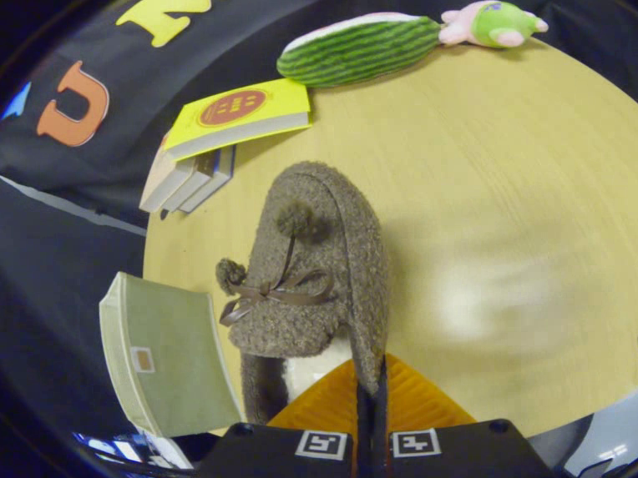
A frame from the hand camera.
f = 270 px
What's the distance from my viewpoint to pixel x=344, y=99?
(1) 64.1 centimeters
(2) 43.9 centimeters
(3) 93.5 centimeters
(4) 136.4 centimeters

2

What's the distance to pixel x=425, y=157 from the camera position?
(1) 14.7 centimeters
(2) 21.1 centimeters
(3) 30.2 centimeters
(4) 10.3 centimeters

3

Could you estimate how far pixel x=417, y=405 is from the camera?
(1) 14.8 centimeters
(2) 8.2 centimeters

2

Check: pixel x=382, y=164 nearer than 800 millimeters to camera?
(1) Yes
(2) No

1

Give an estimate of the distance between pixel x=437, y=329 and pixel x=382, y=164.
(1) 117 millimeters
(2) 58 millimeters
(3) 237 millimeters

3

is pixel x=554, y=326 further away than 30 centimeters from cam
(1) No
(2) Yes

1

